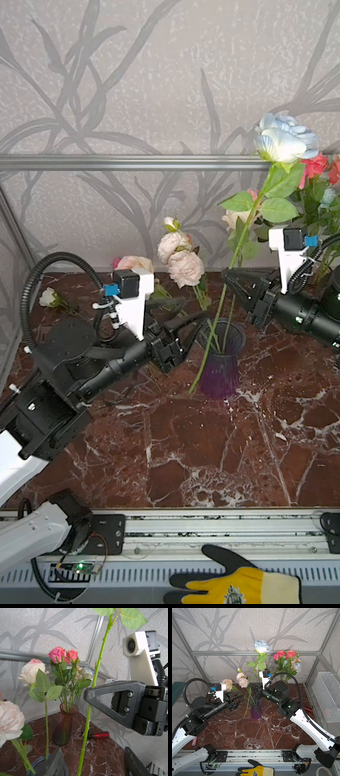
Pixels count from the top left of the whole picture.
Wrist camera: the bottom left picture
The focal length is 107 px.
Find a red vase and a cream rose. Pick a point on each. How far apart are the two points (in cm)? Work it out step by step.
Red vase: pixel (64, 724), depth: about 56.5 cm
Cream rose: pixel (32, 671), depth: about 30.4 cm
Gap across the image: about 21.4 cm
Depth gap = 56.5 - 30.4 = 26.1 cm
Total distance = sqrt(gap across the image^2 + depth gap^2) = sqrt(21.4^2 + 26.1^2) = 33.8 cm
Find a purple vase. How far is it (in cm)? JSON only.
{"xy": [38, 763], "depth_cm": 29.1}
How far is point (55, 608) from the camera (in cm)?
54.6
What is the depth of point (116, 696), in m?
0.178
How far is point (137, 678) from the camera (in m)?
0.188
